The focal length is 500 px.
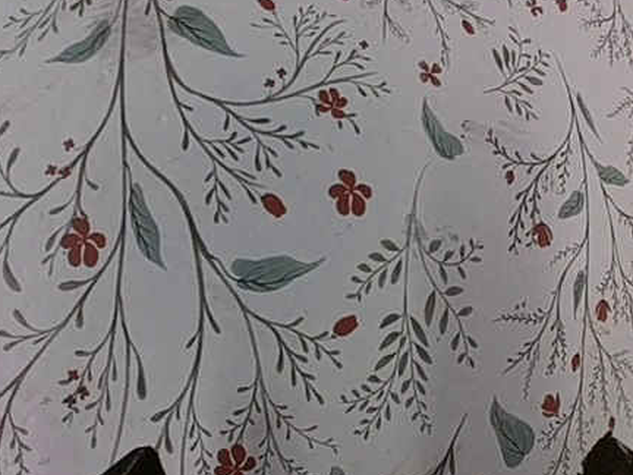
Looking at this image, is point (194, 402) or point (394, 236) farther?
point (394, 236)

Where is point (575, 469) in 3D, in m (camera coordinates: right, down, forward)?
(0.119, 0.111, 0.195)

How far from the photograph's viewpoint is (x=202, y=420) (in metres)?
0.155

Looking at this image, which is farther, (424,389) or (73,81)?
(424,389)

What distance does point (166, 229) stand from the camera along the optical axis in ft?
0.528

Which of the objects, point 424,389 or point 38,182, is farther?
point 424,389

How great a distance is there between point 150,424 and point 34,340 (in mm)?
46

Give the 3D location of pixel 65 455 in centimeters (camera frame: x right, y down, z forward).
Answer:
(-8.3, 7.0, 13.9)

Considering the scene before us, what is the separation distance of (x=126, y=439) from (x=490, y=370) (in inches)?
5.49

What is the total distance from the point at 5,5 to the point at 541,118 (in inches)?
9.47

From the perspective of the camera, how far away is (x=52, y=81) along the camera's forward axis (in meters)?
0.155

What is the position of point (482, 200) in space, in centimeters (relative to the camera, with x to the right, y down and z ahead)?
(6.9, -1.6, 20.0)

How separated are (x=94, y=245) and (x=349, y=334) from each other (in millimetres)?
92

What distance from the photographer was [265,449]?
0.521 feet

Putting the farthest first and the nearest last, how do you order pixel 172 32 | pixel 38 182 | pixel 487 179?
pixel 487 179, pixel 172 32, pixel 38 182

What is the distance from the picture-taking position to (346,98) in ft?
0.619

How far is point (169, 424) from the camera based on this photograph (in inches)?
5.94

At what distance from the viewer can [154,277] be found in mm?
158

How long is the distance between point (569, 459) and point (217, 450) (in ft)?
0.517

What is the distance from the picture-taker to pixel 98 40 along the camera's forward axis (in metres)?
0.162

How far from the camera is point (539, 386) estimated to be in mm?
196

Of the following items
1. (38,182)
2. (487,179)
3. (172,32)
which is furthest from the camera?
(487,179)

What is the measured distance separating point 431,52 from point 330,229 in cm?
9.4
